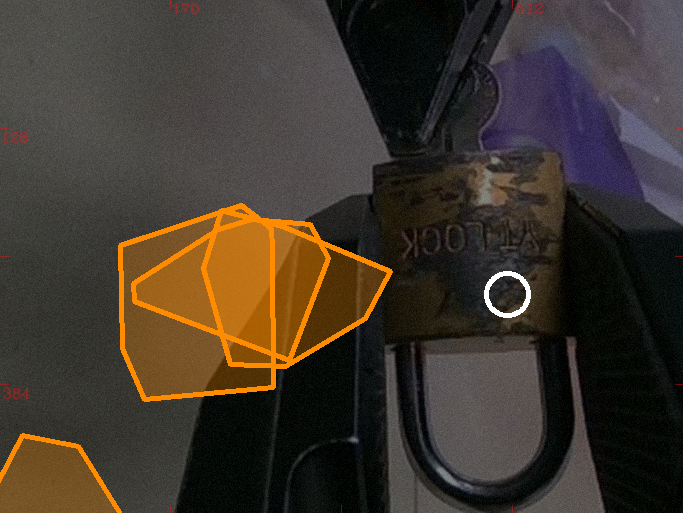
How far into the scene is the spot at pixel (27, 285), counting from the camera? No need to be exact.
18cm

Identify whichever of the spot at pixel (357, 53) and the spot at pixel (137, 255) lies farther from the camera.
the spot at pixel (137, 255)

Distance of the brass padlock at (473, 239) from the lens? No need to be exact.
9cm

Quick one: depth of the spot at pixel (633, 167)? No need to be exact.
52cm

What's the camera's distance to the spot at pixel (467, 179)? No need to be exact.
9cm

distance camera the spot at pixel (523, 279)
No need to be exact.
9cm

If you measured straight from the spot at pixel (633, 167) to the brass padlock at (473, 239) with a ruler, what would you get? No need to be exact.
47cm

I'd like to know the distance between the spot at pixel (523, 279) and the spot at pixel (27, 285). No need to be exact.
13cm

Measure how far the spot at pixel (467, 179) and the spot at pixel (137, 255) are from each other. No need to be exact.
13cm

